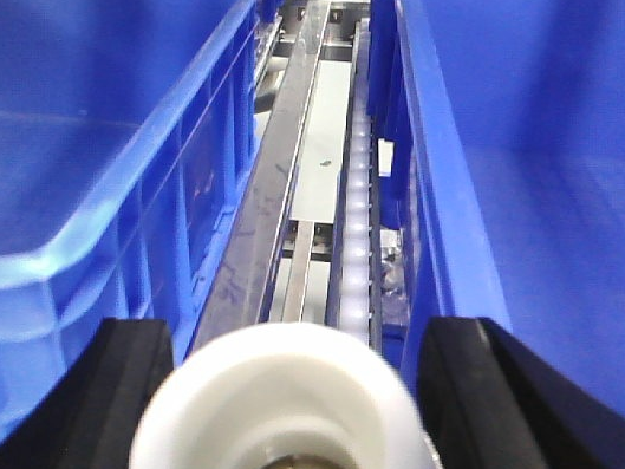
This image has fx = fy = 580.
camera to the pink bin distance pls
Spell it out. No pink bin in this image.
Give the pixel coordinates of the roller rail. (357, 233)
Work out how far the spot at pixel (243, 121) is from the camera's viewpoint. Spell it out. Fifty centimetres.
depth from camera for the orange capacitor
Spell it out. Not in this picture.
